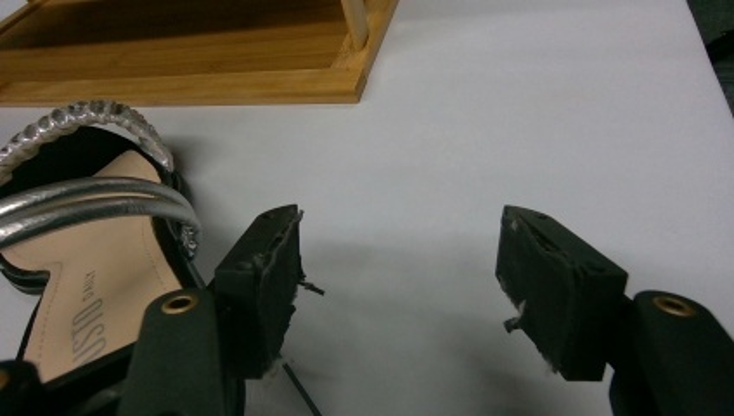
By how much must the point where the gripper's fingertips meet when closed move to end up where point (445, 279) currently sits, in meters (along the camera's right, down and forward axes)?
(0.020, 0.020, 0.025)

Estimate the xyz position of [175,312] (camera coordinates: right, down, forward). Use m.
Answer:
(-0.031, 0.017, 0.062)

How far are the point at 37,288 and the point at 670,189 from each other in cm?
26.7

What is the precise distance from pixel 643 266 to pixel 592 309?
77 mm

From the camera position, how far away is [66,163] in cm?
19.3

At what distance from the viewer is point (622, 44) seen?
19.0 centimetres

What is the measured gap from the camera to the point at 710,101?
0.518 feet

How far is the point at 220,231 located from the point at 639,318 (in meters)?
0.159

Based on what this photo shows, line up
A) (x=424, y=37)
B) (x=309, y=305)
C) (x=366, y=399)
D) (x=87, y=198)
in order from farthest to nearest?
1. (x=424, y=37)
2. (x=309, y=305)
3. (x=366, y=399)
4. (x=87, y=198)

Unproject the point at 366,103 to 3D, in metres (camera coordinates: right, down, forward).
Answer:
(0.000, -0.057, 0.206)

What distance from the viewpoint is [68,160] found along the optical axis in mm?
193

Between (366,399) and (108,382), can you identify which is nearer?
(108,382)

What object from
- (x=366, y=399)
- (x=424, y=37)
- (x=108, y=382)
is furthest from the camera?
(x=424, y=37)

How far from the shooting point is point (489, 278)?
0.134 meters

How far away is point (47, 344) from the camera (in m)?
0.103

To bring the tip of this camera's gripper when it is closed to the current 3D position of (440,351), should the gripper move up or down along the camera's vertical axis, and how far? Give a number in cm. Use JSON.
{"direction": "down", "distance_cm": 4.0}

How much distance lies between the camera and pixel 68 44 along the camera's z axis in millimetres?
345

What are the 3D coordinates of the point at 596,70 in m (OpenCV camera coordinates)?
(0.113, -0.067, 0.183)

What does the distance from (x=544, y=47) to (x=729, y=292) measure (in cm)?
14.2

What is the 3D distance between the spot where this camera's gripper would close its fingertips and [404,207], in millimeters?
49

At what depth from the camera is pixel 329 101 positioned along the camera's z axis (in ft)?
0.693

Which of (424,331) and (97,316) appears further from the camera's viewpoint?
(424,331)

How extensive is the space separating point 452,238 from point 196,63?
0.749 ft

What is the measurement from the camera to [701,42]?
0.587 feet

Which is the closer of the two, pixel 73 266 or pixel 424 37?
pixel 73 266

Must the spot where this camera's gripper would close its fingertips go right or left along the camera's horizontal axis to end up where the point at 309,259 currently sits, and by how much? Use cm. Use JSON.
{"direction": "left", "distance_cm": 3.2}
